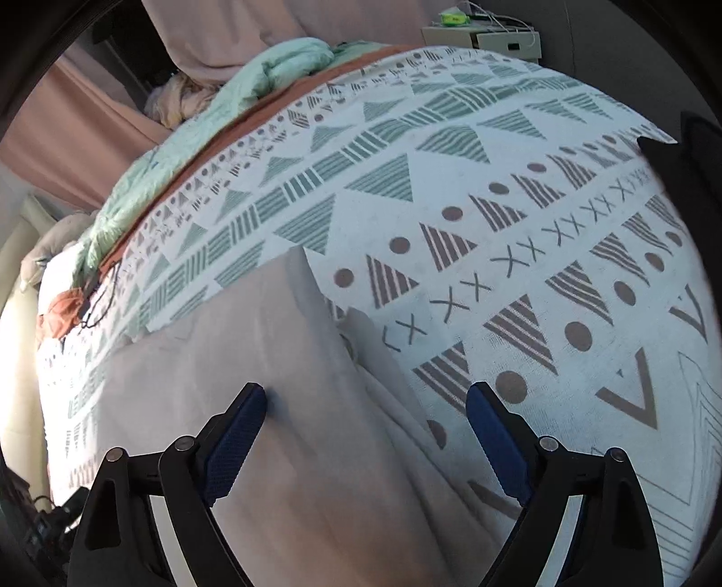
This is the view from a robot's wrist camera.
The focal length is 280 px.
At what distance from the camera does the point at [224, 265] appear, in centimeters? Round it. 26
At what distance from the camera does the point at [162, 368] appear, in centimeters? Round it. 16
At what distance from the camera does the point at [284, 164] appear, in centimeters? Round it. 32
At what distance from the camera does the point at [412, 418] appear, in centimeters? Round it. 12
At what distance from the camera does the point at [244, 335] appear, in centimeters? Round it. 14
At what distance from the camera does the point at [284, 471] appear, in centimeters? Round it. 10
